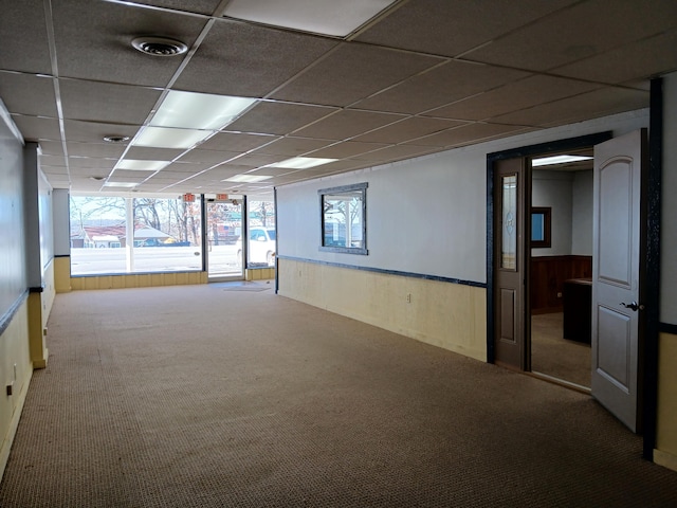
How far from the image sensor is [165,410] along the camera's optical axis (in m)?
4.11

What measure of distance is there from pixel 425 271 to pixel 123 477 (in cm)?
427

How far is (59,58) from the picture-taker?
2.64 metres

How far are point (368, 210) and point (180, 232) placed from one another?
7.55 meters

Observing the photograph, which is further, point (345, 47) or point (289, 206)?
point (289, 206)

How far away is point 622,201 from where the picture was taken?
3709 millimetres

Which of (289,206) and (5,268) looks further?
(289,206)

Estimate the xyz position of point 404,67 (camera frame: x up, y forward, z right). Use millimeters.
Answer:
(1028, 2826, 364)

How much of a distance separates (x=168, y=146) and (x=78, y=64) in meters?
2.73

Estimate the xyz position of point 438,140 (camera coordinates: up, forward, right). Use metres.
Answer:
(1.16, 5.23, 1.02)

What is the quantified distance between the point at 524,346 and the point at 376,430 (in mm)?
2144

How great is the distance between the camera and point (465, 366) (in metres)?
5.33

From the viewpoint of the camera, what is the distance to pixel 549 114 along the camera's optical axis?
4082mm

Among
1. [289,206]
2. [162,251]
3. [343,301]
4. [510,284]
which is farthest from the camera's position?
[162,251]

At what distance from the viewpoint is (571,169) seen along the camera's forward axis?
8375 mm

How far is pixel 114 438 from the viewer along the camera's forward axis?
3.54 m

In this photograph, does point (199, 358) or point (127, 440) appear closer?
point (127, 440)

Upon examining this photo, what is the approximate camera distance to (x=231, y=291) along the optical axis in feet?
37.7

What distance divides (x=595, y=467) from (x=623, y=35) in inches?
95.7

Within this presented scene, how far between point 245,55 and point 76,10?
81 cm

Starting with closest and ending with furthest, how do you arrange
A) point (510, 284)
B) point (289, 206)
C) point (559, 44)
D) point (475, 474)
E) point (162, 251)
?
point (559, 44)
point (475, 474)
point (510, 284)
point (289, 206)
point (162, 251)

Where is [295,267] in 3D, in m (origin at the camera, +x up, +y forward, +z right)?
(-0.27, 10.29, -0.86)

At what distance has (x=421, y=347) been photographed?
614cm
